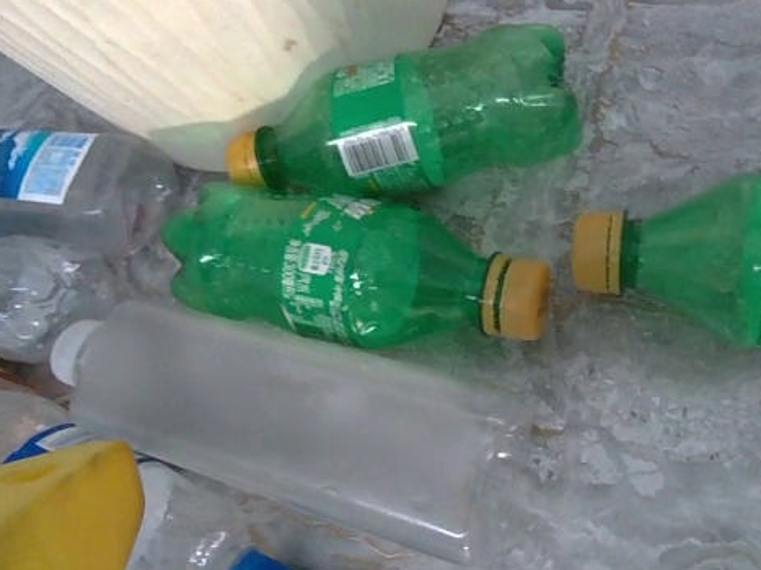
> What's the approach-axis offset to the green bottle near column 346, row 269 from the fingertips?
(a) 13.3 cm
(b) 7.0 cm
a
> How far should I advance the hand so its fingertips are level with the frosted bottle near column 383, row 447?
(a) 2.0 cm
(b) 8.7 cm
(c) 4.2 cm
(d) 1.0 cm
b
> Say whether the white cap near column 72, row 341 is left of the gripper.
(a) No
(b) Yes
b
> How far must the end effector move forward until its tips are level with the white cap near column 72, row 341?
(a) 27.4 cm
(b) 9.0 cm
(c) 15.7 cm
c
> sideways offset the frosted bottle near column 383, row 447 vs gripper
(a) right by 2.2 cm
(b) left by 2.2 cm
b
> What's the lateral misalignment of the green bottle near column 346, row 269 relative to the jaws?
(a) left by 3.8 cm
(b) right by 3.8 cm
a
